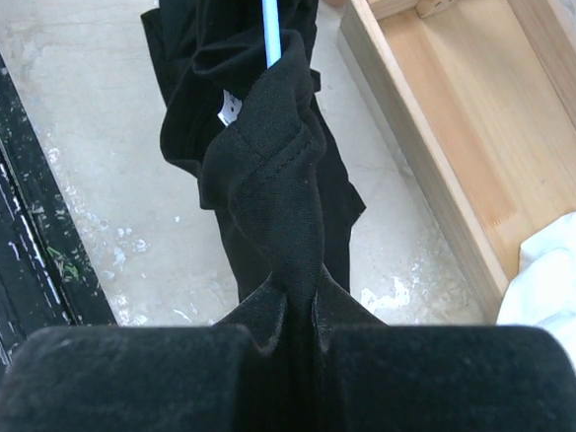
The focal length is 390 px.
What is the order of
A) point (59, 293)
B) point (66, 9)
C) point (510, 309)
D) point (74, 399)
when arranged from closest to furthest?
point (74, 399)
point (510, 309)
point (59, 293)
point (66, 9)

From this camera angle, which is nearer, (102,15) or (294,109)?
(294,109)

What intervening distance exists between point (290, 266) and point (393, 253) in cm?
35.4

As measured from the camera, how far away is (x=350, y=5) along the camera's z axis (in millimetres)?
415

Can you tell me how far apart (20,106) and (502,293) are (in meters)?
0.547

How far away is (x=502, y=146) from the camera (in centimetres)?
45.7

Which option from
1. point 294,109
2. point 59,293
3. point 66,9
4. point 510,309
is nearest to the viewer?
point 294,109

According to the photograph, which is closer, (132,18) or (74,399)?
(74,399)

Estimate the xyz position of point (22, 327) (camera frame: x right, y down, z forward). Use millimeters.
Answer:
(-262, 110, 388)

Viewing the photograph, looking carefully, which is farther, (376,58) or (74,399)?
(376,58)

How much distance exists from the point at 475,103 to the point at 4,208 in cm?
53.8

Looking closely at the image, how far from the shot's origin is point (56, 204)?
419mm

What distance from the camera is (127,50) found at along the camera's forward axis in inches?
17.08

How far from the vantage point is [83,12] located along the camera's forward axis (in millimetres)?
435

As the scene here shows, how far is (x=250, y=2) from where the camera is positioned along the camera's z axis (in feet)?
0.484

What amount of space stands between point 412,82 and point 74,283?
1.455 feet

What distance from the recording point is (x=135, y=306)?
405 millimetres

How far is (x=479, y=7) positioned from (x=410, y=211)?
0.281 metres

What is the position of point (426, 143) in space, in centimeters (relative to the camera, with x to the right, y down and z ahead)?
(14.5, -7.6, 39.8)

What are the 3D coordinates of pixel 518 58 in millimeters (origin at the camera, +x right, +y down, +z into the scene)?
(291, -199, 473)

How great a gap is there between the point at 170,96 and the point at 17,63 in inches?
6.48

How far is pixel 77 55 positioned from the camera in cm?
42.9

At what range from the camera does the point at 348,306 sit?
0.289 feet
